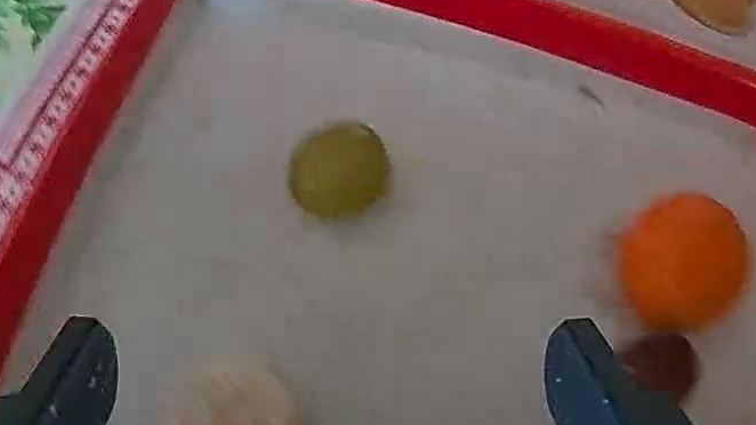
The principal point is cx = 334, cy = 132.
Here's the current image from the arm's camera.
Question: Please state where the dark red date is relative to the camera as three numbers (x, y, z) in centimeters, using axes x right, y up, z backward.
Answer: (7.7, -5.3, -14.7)

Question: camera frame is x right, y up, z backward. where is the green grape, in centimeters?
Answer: (0.1, -0.7, -16.7)

